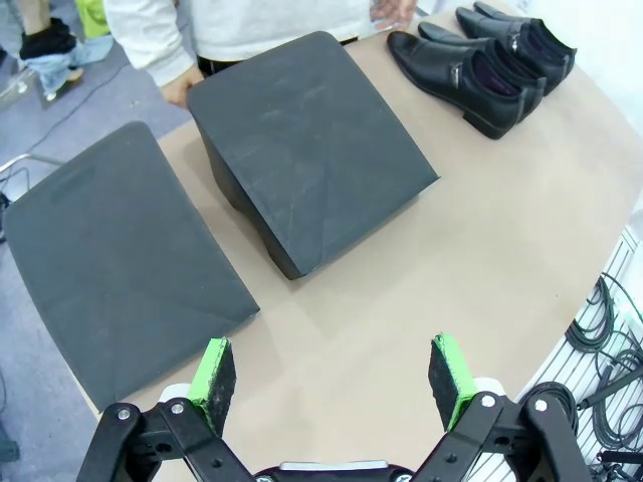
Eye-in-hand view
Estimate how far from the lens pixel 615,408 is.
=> About 540 mm from the camera.
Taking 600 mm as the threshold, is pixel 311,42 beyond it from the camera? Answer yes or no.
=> No
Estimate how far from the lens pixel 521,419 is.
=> Roughly 85 mm from the viewpoint.
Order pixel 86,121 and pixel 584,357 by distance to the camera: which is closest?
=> Should be pixel 584,357.
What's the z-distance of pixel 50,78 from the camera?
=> I'd say 1418 mm.
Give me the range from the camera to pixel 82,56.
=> Depth: 1546 mm.
